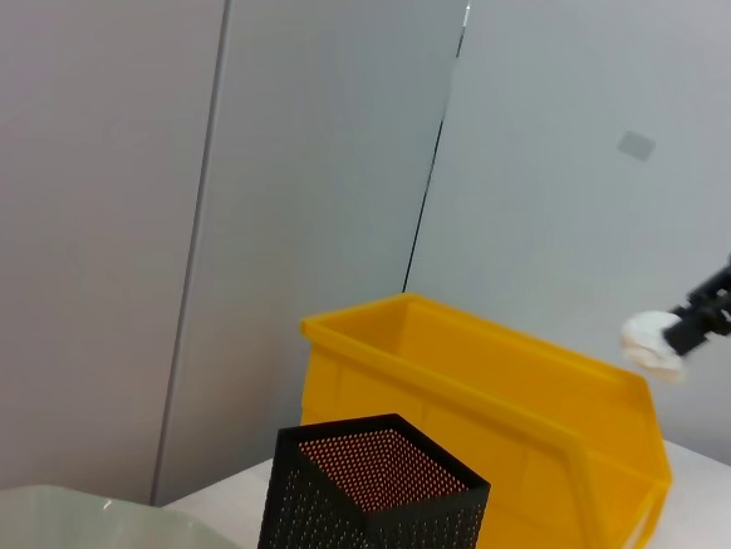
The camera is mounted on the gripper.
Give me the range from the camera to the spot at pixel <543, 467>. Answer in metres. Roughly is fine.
0.40 m
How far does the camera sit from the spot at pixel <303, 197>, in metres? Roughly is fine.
0.58 m
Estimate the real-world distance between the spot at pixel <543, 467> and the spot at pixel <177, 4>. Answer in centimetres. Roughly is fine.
31 cm
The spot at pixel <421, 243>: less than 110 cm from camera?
yes
